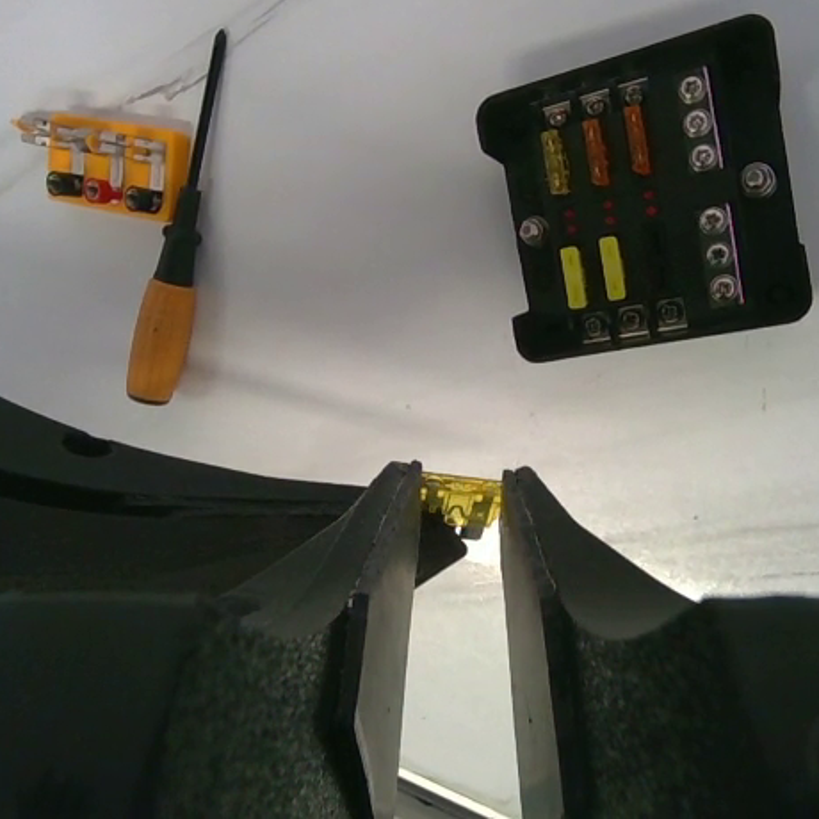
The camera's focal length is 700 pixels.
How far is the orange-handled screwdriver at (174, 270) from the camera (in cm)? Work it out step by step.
True size ≈ 15.8 cm
Endpoints: (148, 402), (223, 30)
Size in the image = √((223 − 148)² + (402 − 30)²) = 379 px
Depth = focal length × true size ÷ size in the image = 700 × 15.8 ÷ 379 = 29.2 cm
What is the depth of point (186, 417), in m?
0.324
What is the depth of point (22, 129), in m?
0.324
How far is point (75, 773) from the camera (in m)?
0.029
